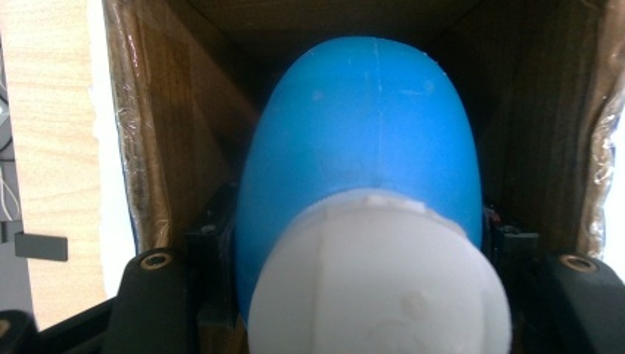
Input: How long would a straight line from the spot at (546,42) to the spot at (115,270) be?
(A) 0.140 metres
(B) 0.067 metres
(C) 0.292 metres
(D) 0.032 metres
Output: C
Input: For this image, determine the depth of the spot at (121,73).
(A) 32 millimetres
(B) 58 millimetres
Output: B
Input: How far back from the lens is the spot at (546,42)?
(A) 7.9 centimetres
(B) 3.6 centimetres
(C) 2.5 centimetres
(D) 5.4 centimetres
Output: A
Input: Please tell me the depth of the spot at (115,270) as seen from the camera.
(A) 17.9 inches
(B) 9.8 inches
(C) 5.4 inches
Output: B
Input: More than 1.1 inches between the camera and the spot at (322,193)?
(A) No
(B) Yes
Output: B
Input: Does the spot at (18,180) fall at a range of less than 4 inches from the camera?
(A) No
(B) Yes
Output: A
